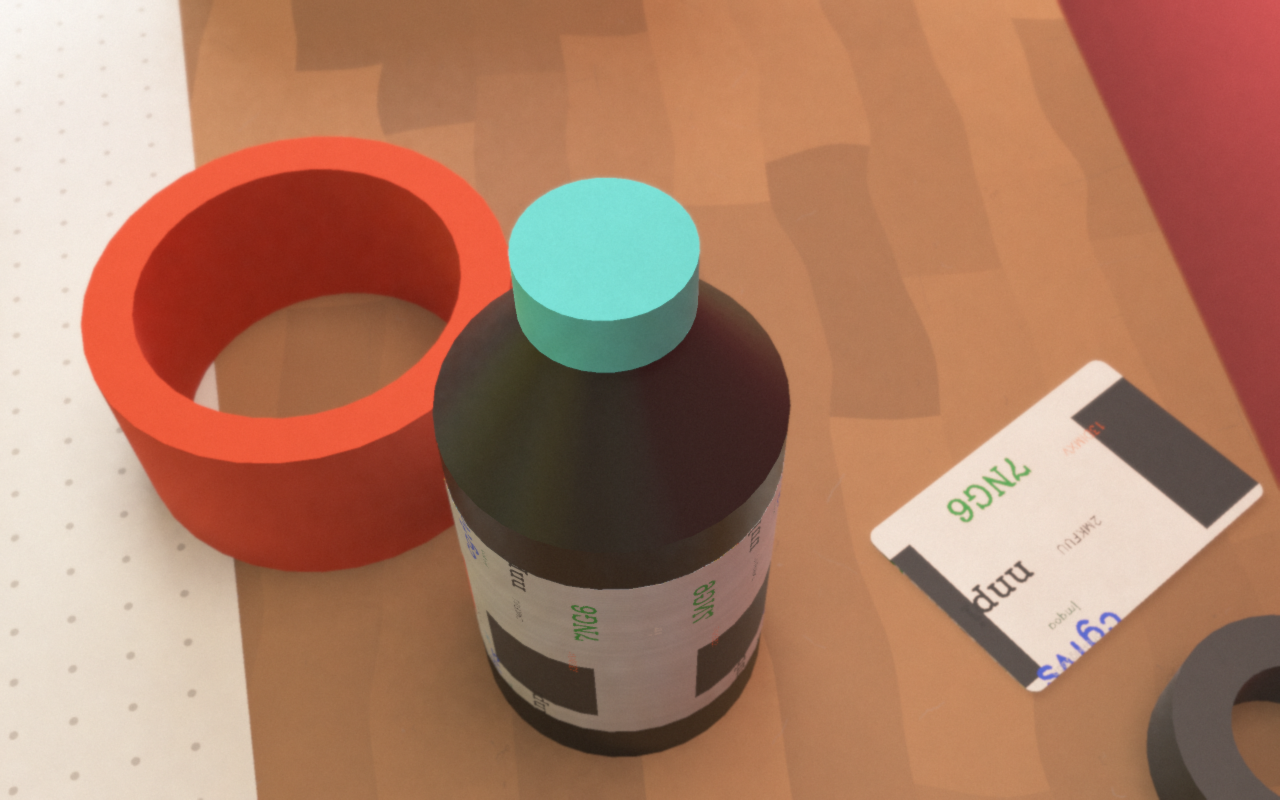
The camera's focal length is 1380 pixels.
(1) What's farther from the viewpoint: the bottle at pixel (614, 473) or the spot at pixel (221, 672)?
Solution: Between the bottle at pixel (614, 473) and the spot at pixel (221, 672), the greater distance from the camera belongs to the spot at pixel (221, 672).
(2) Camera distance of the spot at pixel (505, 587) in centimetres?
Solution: From where the picture was taken, the spot at pixel (505, 587) is about 25 cm away.
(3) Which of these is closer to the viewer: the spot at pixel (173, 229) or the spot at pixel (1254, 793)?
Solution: In this photo, of the spot at pixel (173, 229) and the spot at pixel (1254, 793), the one closer to the camera is the spot at pixel (1254, 793).
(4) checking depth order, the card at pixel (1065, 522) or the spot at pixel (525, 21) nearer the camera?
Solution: Depth-wise, of the card at pixel (1065, 522) and the spot at pixel (525, 21), the nearer is the card at pixel (1065, 522).
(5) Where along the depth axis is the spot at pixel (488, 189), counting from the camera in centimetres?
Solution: The estimated depth of the spot at pixel (488, 189) from the camera is 41 cm.
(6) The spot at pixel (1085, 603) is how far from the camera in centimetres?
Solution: From the viewpoint of this photo, the spot at pixel (1085, 603) is 32 cm away.
